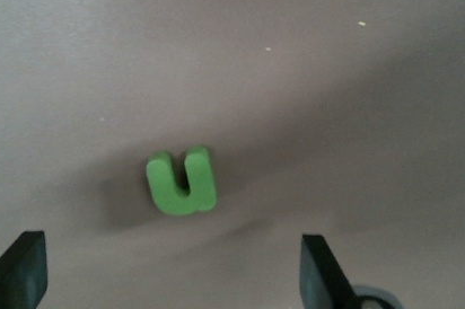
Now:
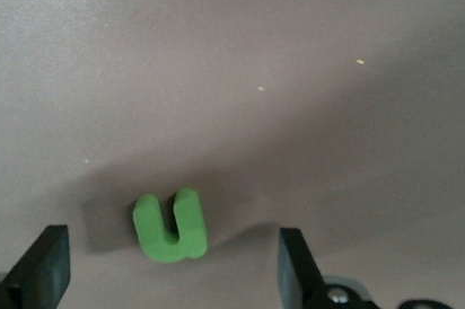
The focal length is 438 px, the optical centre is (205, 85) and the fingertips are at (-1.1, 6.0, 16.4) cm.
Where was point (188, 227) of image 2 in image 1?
[198, 181]
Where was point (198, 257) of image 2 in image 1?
[207, 210]
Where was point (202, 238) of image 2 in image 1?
[211, 192]
